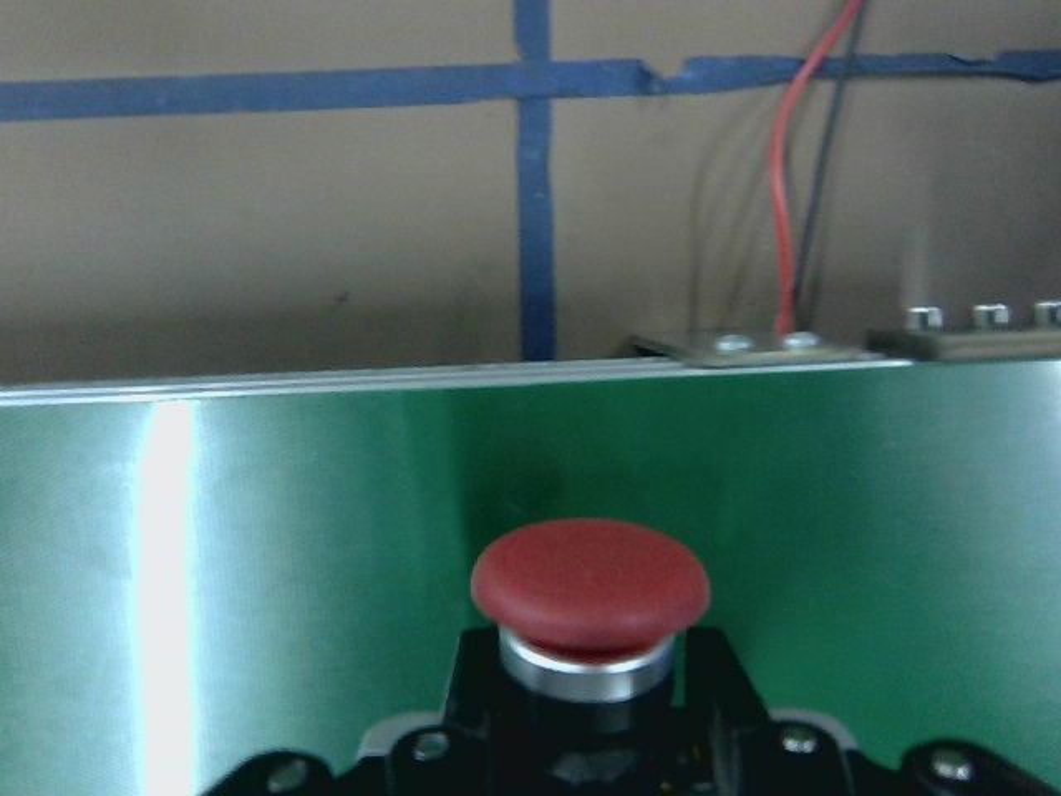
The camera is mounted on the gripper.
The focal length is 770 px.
The true length of the red-capped button, not its pixel size, is 41 millimeters.
Looking through the camera, the red-capped button is about 130 millimeters away.
